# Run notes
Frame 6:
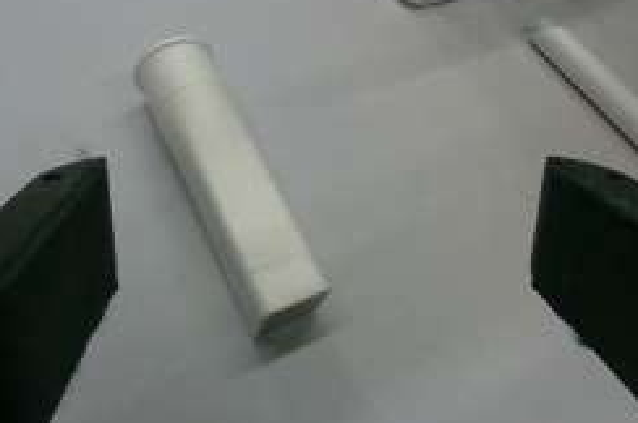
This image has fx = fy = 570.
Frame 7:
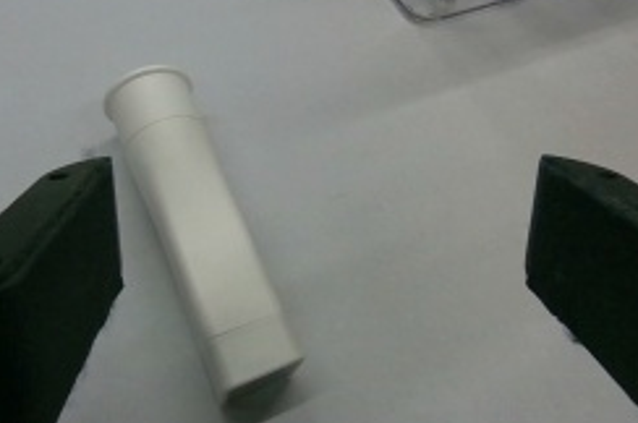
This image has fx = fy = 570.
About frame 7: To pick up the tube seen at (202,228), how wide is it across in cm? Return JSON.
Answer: {"answer_cm": 2.1}
